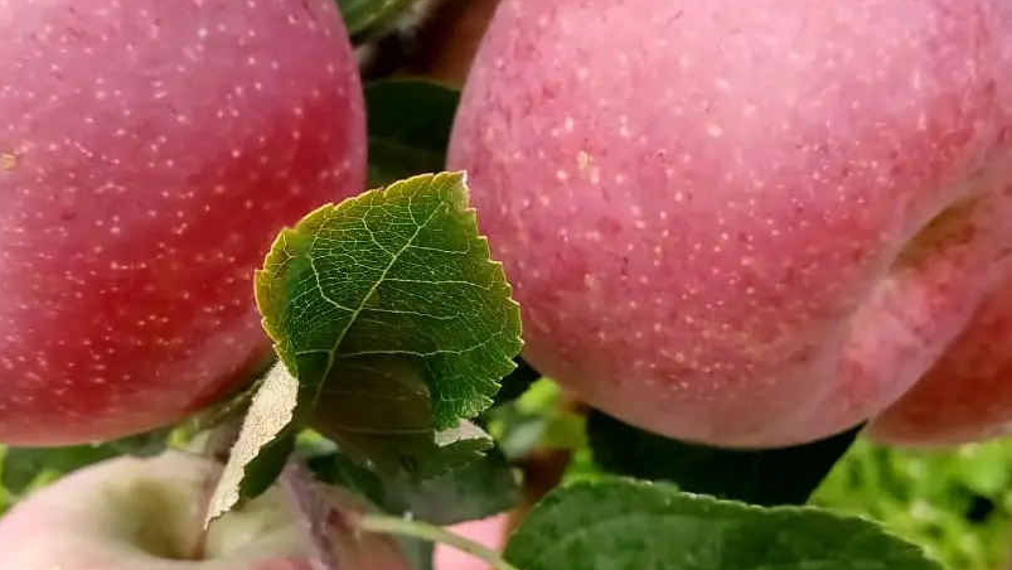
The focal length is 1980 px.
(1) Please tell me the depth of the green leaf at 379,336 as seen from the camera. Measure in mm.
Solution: Looks like 246 millimeters.
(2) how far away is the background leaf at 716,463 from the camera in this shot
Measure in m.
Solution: 0.316 meters.
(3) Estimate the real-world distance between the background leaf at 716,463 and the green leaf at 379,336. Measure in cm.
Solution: Roughly 9.0 centimeters in a straight line.
